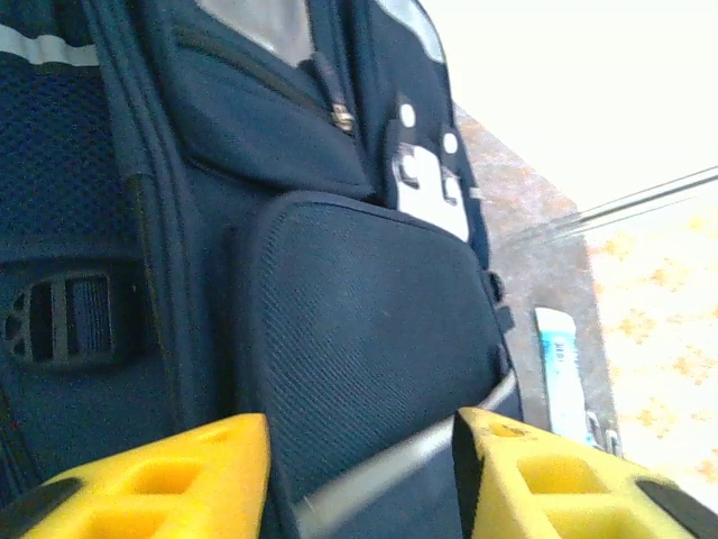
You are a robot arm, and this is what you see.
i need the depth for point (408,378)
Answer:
I'd say 0.194 m.
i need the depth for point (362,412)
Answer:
I'd say 0.161 m.
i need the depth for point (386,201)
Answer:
I'd say 0.251 m.
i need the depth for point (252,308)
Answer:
I'd say 0.134 m.
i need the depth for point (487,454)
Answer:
I'd say 0.070 m.
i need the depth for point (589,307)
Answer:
I'd say 0.678 m.
